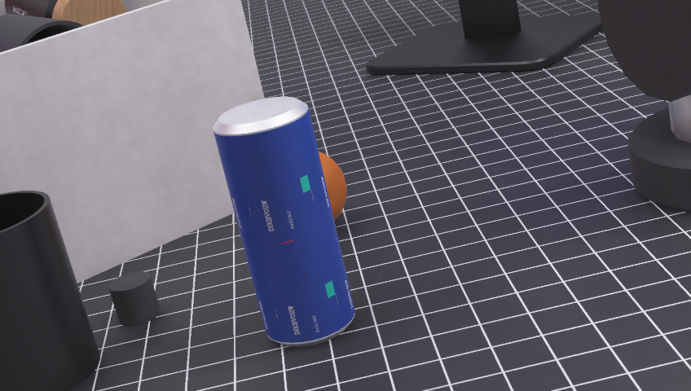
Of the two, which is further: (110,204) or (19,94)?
(110,204)

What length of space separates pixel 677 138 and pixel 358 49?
2.082 feet

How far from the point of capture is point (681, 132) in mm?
704

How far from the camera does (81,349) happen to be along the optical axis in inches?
25.34

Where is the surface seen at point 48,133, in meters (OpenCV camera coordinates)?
(-0.203, -0.043, 0.760)

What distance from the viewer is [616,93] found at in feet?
3.085

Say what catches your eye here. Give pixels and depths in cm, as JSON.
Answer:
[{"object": "cap", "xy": [134, 298], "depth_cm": 69.5}]

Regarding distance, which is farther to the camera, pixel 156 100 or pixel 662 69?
pixel 156 100

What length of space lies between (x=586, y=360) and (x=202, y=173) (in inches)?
14.92

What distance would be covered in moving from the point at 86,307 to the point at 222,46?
0.724 feet

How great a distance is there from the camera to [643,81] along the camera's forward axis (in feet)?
2.281

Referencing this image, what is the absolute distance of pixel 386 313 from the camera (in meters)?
0.645

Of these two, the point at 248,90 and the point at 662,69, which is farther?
the point at 248,90

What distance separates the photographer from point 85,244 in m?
0.789

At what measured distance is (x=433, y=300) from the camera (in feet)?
2.126

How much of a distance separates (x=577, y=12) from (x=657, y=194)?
583mm

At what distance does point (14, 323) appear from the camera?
0.611 metres

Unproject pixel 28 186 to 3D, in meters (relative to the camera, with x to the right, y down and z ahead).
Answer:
(-0.216, -0.006, 0.757)
